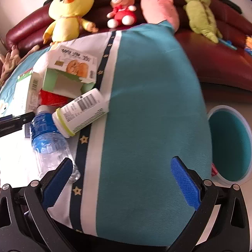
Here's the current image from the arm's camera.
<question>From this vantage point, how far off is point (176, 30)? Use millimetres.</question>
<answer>533 millimetres</answer>
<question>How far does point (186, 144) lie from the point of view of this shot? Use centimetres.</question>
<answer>17.6 centimetres</answer>
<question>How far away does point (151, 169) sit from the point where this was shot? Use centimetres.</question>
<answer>16.7 centimetres</answer>
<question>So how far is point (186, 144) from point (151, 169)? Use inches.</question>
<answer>2.8 inches</answer>
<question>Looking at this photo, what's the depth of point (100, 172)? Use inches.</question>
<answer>6.7 inches</answer>
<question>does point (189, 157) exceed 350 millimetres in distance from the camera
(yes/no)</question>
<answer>no</answer>
